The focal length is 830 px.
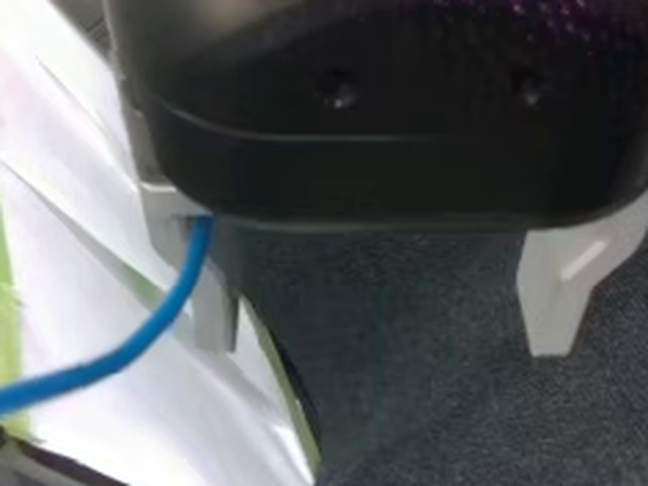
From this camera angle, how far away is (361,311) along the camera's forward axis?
839 millimetres

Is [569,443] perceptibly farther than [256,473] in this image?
No

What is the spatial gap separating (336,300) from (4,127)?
408mm

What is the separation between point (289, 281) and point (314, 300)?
0.109ft

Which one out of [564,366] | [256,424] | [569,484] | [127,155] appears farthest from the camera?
[127,155]

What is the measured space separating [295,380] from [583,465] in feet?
1.186

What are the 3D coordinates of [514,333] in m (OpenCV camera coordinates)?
(0.153, 0.073, 0.666)

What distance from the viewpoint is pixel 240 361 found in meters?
0.709

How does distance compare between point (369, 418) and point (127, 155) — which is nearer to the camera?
point (369, 418)

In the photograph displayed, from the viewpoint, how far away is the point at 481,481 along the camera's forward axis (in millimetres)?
566

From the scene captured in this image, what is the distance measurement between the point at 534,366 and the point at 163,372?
0.264 m

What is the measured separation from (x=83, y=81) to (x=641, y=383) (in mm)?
570

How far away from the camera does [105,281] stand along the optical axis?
1.770 ft

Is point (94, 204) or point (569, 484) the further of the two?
point (94, 204)

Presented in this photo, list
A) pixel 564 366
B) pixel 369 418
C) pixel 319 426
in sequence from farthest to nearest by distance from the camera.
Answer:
pixel 319 426 > pixel 369 418 > pixel 564 366

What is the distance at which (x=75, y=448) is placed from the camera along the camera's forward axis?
37.5cm

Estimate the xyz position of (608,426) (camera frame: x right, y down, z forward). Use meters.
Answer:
(0.187, 0.121, 0.546)

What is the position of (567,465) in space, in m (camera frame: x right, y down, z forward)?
(0.160, 0.147, 0.544)

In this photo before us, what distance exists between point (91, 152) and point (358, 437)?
0.338 metres

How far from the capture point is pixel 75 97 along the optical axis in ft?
2.510

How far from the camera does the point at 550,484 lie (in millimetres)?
542

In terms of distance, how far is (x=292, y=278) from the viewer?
87.0cm

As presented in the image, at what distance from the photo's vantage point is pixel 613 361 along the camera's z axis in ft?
1.869
